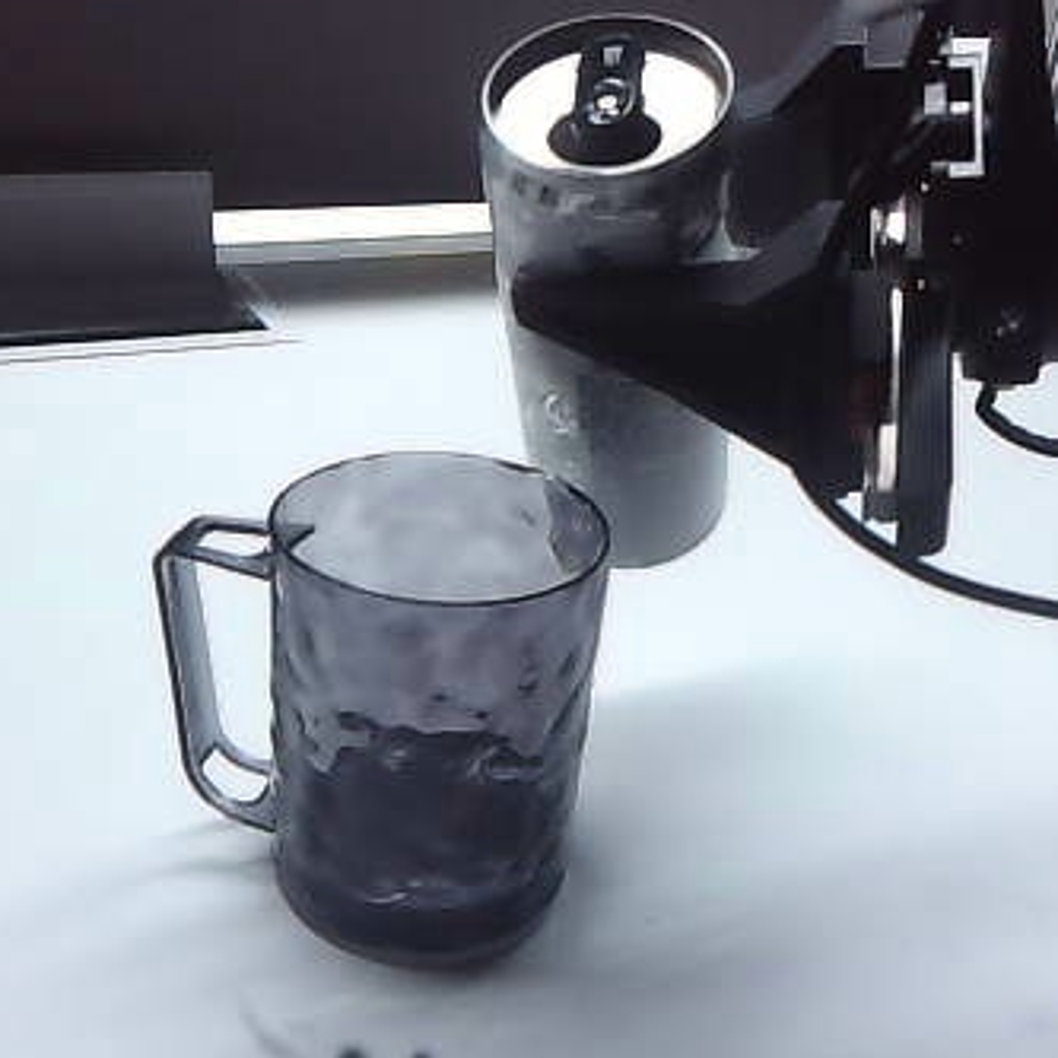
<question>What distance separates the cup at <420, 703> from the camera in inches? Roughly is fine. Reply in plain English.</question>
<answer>The distance from the camera to the cup at <420, 703> is 12 inches.</answer>
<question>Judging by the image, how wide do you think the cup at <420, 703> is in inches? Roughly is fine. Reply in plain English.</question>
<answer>From the image, the width of the cup at <420, 703> is estimated at 4 inches.</answer>
